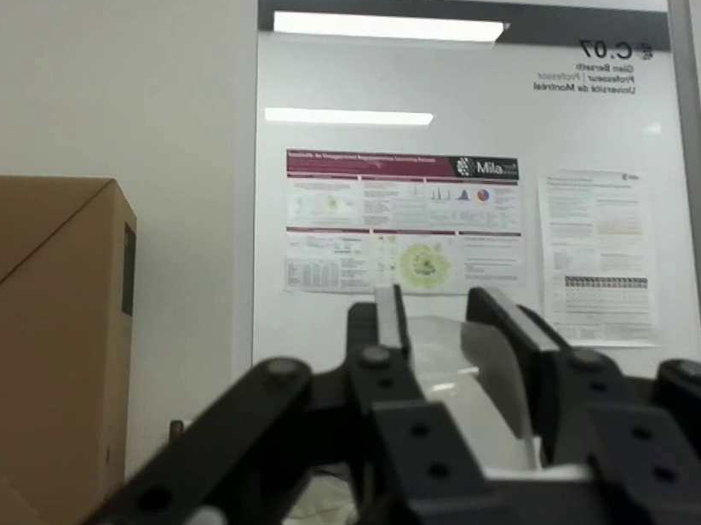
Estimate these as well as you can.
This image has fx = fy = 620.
Question: Camera-wise, the spot at (606, 3) or the spot at (59, 124), which is closer?
Answer: The spot at (59, 124).

Question: Camera-wise, the spot at (658, 386) or the spot at (198, 156), which is closer?
Answer: The spot at (658, 386).

Question: Camera-wise, the spot at (609, 469) or the spot at (348, 270), which is closer?
Answer: The spot at (609, 469).

Question: How far away from the viewer does the spot at (380, 339) sit? Measure in feet.
Answer: 0.5 ft.

Question: What is the distance between the spot at (658, 386) and the spot at (380, 339), measured point to point? Measure in feet.
Answer: 0.2 ft.

Question: Please estimate how far the spot at (609, 469) lies from the spot at (198, 156). Measure in feet.
Answer: 4.5 ft.

